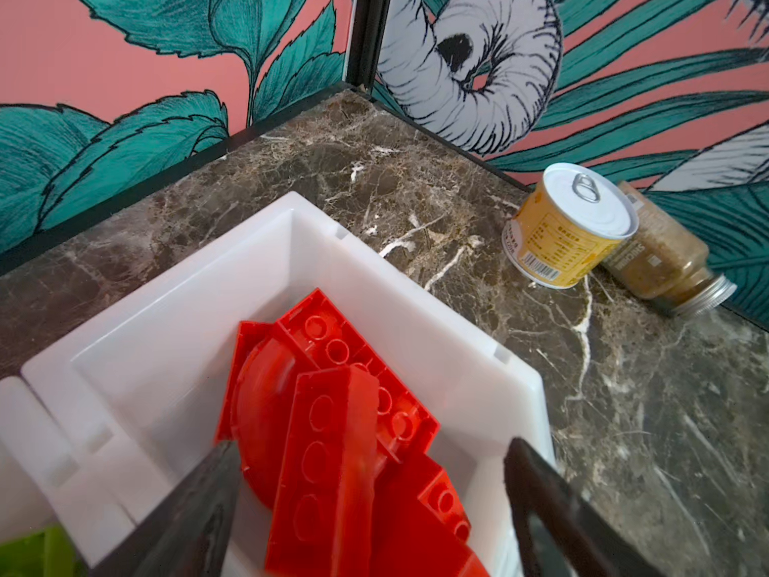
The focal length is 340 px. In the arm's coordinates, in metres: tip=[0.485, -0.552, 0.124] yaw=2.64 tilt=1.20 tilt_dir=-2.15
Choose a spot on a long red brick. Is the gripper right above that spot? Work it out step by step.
Long red brick: pixel (329, 443)
Spot straight below the gripper: (353, 482)
Error right in the image ≈ -0.008 m
Error up in the image ≈ 0.011 m
Image right, in the arm's axes = (cos(yaw), sin(yaw)) = (cos(2.64), sin(2.64)) = (-0.877, 0.481)
Image up, in the arm's axes = (-sin(yaw), cos(yaw)) = (-0.481, -0.877)
Move = error right × image right + error up × image up = -0.008 × (-0.877, 0.481) + 0.011 × (-0.481, -0.877) = (0.002, -0.013) m
New position = tip + move = (0.485, -0.552) + (0.002, -0.013) = (0.487, -0.565) m
Distance to move = √(0.002² + (-0.013)²) = 0.013 m
Lined up (within 0.02 m)? 0.013 < 0.02, so yes
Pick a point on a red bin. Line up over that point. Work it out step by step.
Red bin: pixel (261, 222)
Spot straight below the gripper: (353, 482)
Error right in the image ≈ -0.048 m
Error up in the image ≈ 0.092 m
Image right, in the arm's axes = (cos(yaw), sin(yaw)) = (cos(2.64), sin(2.64)) = (-0.877, 0.481)
Image up, in the arm's axes = (-sin(yaw), cos(yaw)) = (-0.481, -0.877)
Move = error right × image right + error up × image up = -0.048 × (-0.877, 0.481) + 0.092 × (-0.481, -0.877) = (-0.002, -0.104) m
New position = tip + move = (0.485, -0.552) + (-0.002, -0.104) = (0.483, -0.656) m
Distance to move = √((-0.002)² + (-0.104)²) = 0.104 m
Lined up before the move (within 0.02 m)? 0.104 ≥ 0.02, so no
